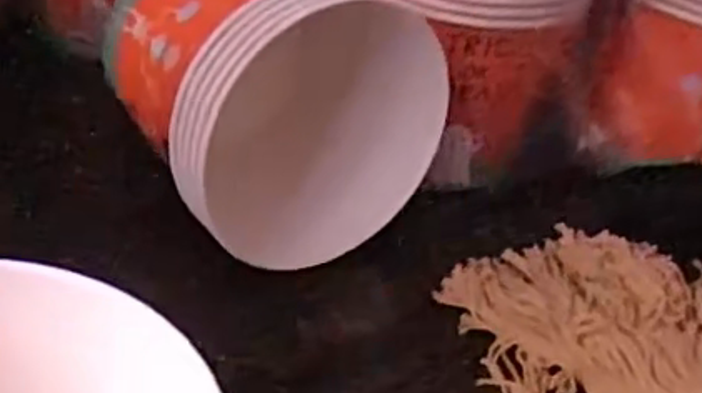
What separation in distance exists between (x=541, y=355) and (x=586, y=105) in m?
0.198

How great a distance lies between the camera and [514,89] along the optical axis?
2.028 ft

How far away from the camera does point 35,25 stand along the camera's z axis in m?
0.664

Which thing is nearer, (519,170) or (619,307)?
(619,307)

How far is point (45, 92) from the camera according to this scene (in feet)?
2.192

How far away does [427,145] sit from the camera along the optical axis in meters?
0.574

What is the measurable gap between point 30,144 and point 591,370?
0.404 m

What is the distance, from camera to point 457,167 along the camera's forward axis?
63.9cm

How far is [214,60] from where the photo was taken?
1.598 feet

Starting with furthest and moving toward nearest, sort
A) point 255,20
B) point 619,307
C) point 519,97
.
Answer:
point 519,97, point 619,307, point 255,20

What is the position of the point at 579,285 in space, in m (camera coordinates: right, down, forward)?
(0.130, 0.051, 0.561)

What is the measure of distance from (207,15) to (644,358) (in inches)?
11.76

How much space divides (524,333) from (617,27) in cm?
23.4

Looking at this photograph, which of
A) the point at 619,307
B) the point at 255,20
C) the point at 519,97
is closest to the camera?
the point at 255,20

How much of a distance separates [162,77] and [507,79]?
22.2 cm

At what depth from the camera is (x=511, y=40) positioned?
607 millimetres

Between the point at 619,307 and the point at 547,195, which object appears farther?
the point at 547,195

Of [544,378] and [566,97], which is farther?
[566,97]

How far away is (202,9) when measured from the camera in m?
0.523

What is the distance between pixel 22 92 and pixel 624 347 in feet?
1.421

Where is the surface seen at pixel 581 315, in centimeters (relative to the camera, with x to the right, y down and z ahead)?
(12.6, 6.6, 53.9)

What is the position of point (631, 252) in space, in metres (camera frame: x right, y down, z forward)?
(0.165, 0.033, 0.582)

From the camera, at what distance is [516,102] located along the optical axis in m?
0.622
